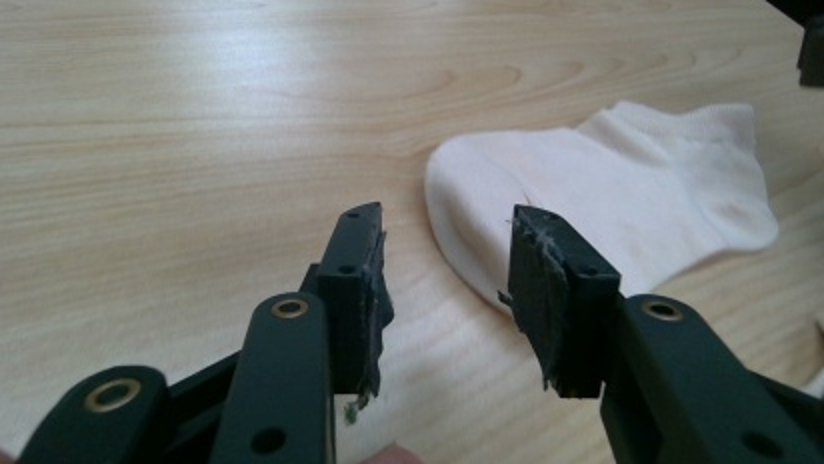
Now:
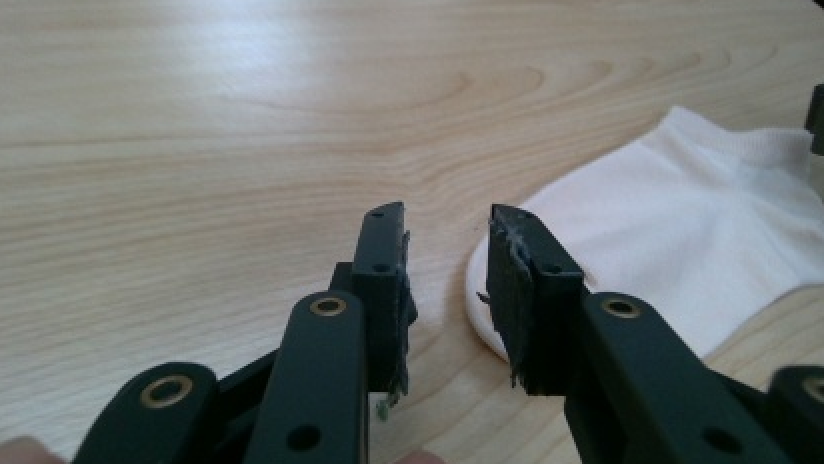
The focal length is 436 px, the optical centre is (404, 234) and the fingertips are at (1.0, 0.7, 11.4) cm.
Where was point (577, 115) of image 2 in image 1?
[550, 104]
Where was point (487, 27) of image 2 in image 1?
[470, 33]
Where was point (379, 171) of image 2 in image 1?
[376, 146]
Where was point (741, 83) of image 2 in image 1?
[705, 79]
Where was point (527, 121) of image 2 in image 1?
[505, 109]
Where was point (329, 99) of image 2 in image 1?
[332, 90]
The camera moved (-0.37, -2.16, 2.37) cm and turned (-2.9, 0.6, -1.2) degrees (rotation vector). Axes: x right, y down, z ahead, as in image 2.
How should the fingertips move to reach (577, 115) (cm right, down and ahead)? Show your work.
Match in image 1: (550, 104)
Lens distortion: small
With the camera's turn undone = (550, 104) rotated by (2.9, -0.6, 1.2) degrees = (550, 83)
Shift in y = 83 - 115 = -32 px
Pixels from centre = 83 - 234 = -151 px
Depth = (focal length · move down - pixels from centre · move ahead) / shift = (436 · (-2.16) - (-151) · 2.37) / (-32) = (-941.76 - (-357.87)) / (-32) = -583.89 / (-32) = 18.2 cm
Right of the camera = (x - centre x) · depth / focal length = (577 - 404) · 18.2 / 436 = 7.2 cm
Down from the camera = (y - centre y) · depth / focal length = (115 - 234) · 18.2 / 436 = -5.0 cm
Offset = (right, down, depth) - fingertips = (7.2, -5.0, 18.2) - (1.0, 0.7, 11.4) = (6.2, -5.7, 6.8) cm
Is that point where the fingertips would close? no
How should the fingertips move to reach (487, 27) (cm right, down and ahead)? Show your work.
Match in image 1: (470, 33)
Lens distortion: small
With the camera's turn undone = (470, 33) rotated by (2.9, -0.6, 1.2) degrees = (471, 7)
Shift in y = 7 - 27 = -20 px
Pixels from centre = 7 - 234 = -227 px
Depth = (focal length · move down - pixels from centre · move ahead) / shift = (436 · (-2.16) - (-227) · 2.37) / (-20) = (-941.76 - (-537.99)) / (-20) = -403.77 / (-20) = 20.2 cm
Right of the camera = (x - centre x) · depth / focal length = (487 - 404) · 20.2 / 436 = 3.8 cm
Down from the camera = (y - centre y) · depth / focal length = (27 - 234) · 20.2 / 436 = -9.6 cm
Offset = (right, down, depth) - fingertips = (3.8, -9.6, 20.2) - (1.0, 0.7, 11.4) = (2.8, -10.3, 8.8) cm
Is that point where the fingertips would close? no
